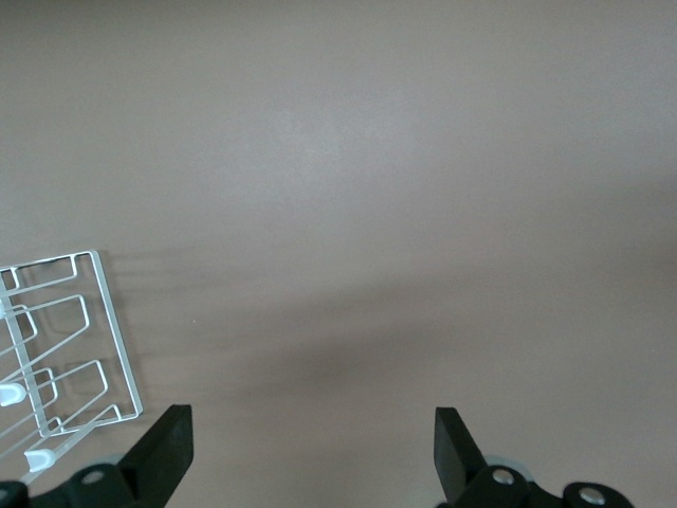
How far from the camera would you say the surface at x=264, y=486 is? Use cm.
approximately 56.1 centimeters

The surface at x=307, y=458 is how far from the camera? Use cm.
approximately 55.6 centimeters

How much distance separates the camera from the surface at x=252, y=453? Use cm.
approximately 55.5 centimeters

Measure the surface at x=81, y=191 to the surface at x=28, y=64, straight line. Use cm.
approximately 15.9 centimeters

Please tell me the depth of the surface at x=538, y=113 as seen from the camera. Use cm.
approximately 49.8 centimeters

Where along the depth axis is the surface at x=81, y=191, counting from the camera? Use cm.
approximately 50.8 centimeters

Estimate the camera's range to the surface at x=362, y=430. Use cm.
approximately 55.1 centimeters

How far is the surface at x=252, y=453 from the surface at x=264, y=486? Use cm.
approximately 5.2 centimeters

